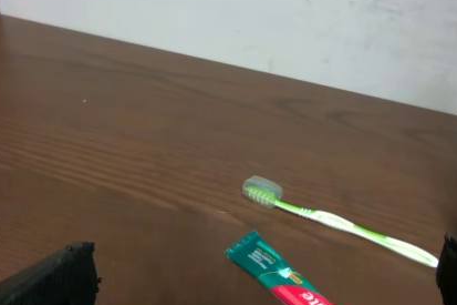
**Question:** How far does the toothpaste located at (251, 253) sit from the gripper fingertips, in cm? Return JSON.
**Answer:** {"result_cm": 20.6}

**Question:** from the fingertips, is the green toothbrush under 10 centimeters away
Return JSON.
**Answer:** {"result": false}

